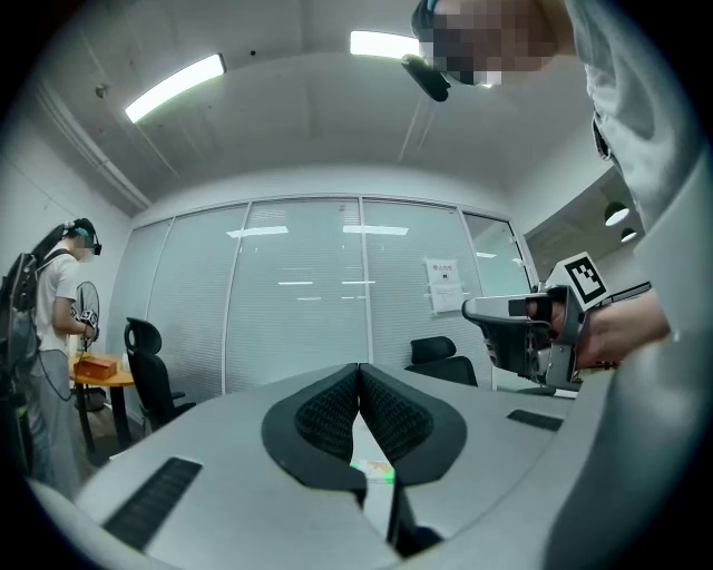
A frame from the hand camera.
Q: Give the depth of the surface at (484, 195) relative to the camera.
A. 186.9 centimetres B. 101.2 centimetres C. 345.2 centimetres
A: A
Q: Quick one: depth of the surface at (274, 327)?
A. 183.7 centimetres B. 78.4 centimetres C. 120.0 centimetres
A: C
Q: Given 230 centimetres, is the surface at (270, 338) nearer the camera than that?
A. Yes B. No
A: A
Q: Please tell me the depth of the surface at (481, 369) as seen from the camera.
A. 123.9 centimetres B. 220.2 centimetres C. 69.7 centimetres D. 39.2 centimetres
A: A
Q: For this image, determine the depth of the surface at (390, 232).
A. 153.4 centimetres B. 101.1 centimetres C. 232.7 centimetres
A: A
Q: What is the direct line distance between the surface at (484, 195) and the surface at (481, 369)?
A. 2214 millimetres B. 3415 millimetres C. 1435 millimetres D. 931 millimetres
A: A
